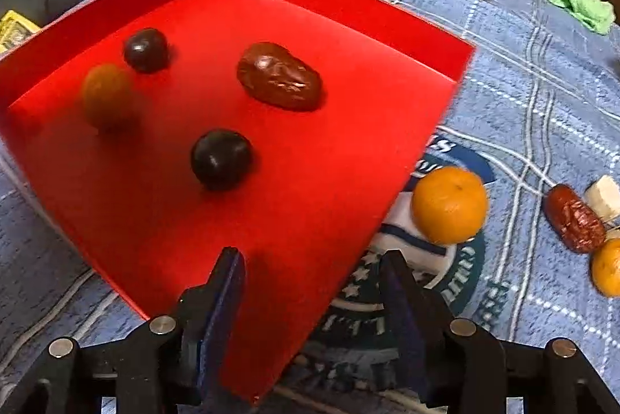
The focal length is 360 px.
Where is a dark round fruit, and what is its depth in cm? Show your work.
Location: (222, 155)
Edge pixels: (190, 160), (252, 160)
Apparent span = 252 - 190 = 62 px
Real span ≈ 2.7 cm
Depth = focal length × real span / apparent span = 360 × 2.7 / 62 = 15.7 cm
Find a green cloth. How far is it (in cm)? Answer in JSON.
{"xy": [589, 9], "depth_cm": 39.7}
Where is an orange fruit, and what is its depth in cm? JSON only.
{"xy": [451, 198], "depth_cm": 14.0}
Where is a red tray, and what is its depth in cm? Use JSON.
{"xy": [331, 169], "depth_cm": 17.2}
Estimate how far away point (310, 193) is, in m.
0.162
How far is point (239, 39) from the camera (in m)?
0.230
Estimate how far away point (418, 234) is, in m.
0.156
